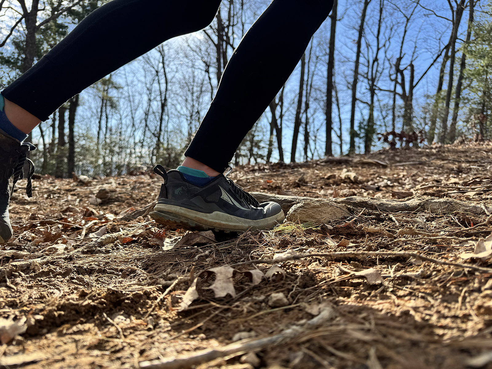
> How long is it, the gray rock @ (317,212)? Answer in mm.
Somewhere around 143mm.
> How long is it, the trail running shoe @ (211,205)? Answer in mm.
Somewhere around 263mm.
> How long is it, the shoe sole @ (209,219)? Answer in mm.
Somewhere around 273mm.
